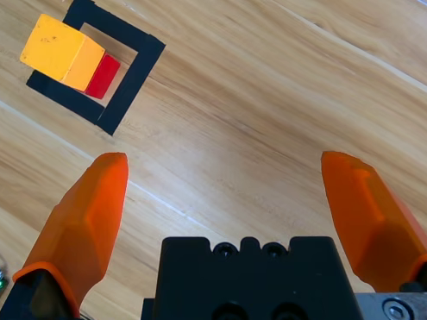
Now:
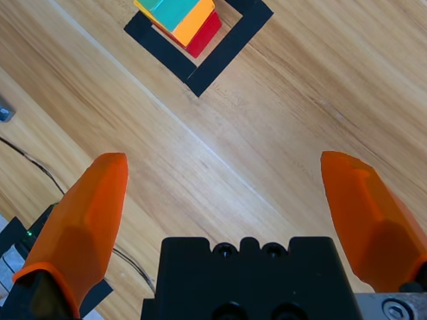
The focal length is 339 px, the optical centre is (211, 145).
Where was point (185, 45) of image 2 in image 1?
[82, 90]
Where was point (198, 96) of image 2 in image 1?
[112, 134]
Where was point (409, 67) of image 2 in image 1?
[294, 72]
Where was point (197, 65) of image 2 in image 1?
[105, 106]
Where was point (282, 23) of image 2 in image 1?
[175, 53]
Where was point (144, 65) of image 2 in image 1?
[53, 115]
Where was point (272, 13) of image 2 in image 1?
[164, 45]
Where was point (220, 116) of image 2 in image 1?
[136, 149]
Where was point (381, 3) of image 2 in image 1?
[258, 21]
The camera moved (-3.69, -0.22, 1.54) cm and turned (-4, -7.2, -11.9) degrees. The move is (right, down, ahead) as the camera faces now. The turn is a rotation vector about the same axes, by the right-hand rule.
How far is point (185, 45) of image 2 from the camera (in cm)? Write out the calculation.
Match in image 1: (82, 90)
Lens distortion: small
Corrected for the turn = (82, 90) rotated by (4, 7.2, 11.9) degrees = (143, 47)
Parallax in x = 143 - 185 = -42 px
Pixels from centre = 143 - 211 = -68 px
Depth = (focal length * move right - pixels from centre * move ahead) / parallax = (339 * (-3.69) - (-68) * 1.54) / (-42) = (-1250.91 - (-104.72)) / (-42) = -1146.19 / (-42) = 27.3 cm
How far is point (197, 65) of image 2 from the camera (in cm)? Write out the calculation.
Match in image 1: (105, 106)
Lens distortion: small
Corrected for the turn = (105, 106) rotated by (4, 7.2, 11.9) degrees = (161, 67)
Parallax in x = 161 - 197 = -36 px
Pixels from centre = 161 - 211 = -50 px
Depth = (focal length * move right - pixels from centre * move ahead) / parallax = (339 * (-3.69) - (-50) * 1.54) / (-36) = (-1250.91 - (-77)) / (-36) = -1173.91 / (-36) = 32.6 cm
